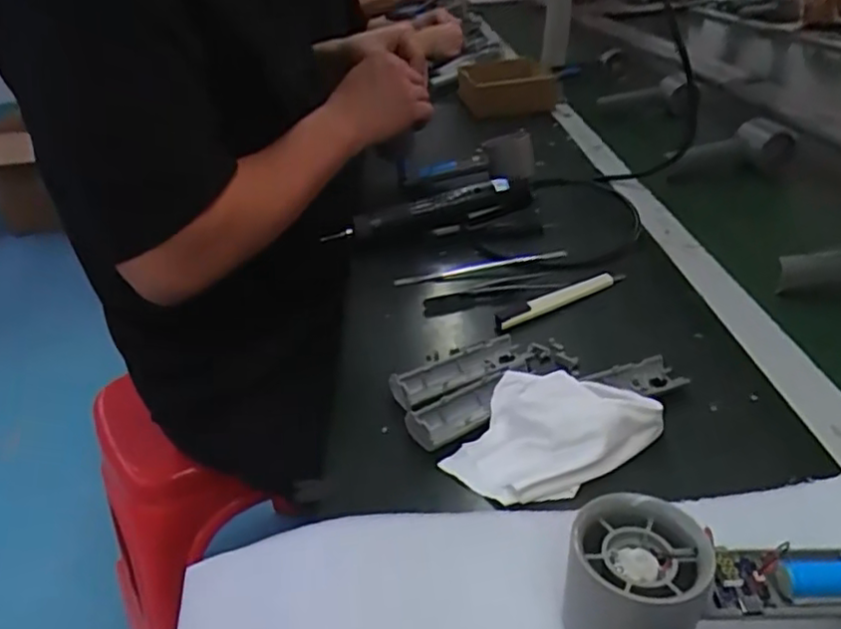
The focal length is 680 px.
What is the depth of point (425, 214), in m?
0.718
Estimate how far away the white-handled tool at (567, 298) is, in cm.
58.5
